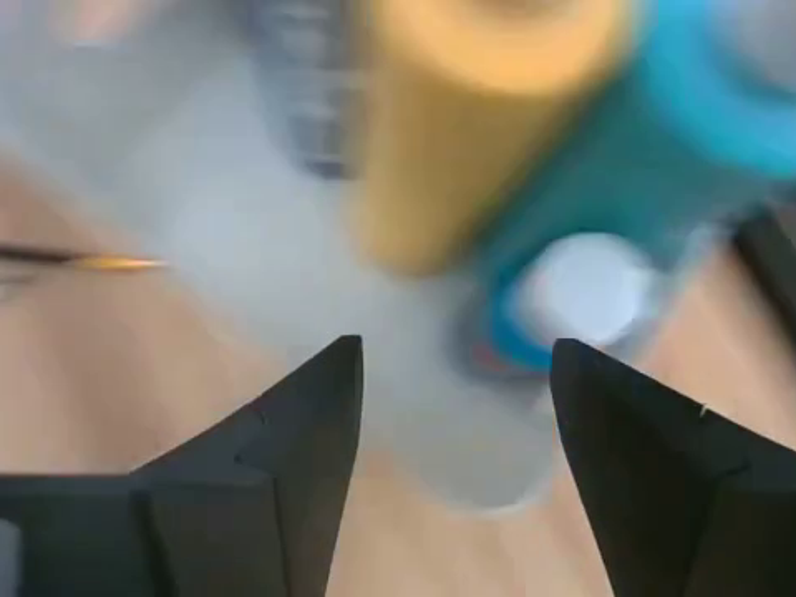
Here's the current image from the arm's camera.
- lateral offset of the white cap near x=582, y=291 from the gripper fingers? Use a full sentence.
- The arm's lateral step to align the jaws with the white cap near x=582, y=291 is 30 mm to the right.
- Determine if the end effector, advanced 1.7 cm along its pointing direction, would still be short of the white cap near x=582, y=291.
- Yes
